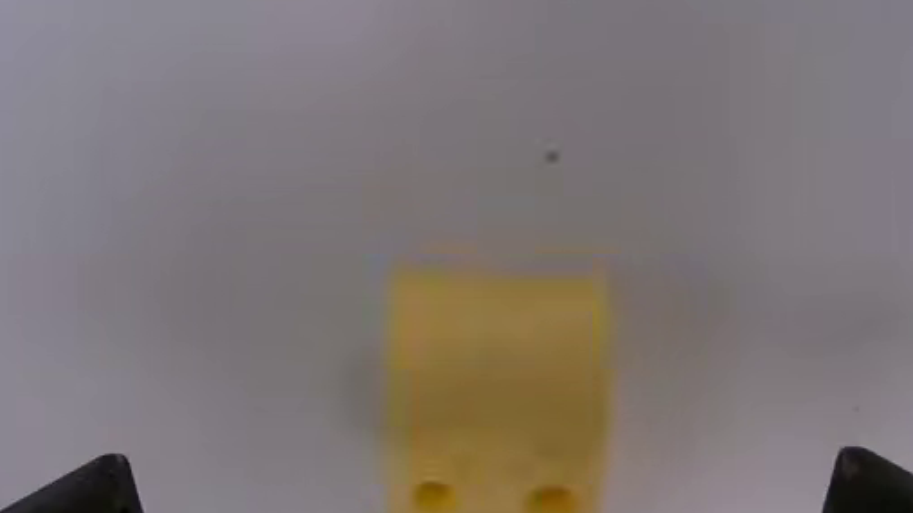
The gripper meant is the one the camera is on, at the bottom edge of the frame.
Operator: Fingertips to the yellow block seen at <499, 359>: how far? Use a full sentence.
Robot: Right now, the yellow block seen at <499, 359> is 18 mm from the gripper tips.
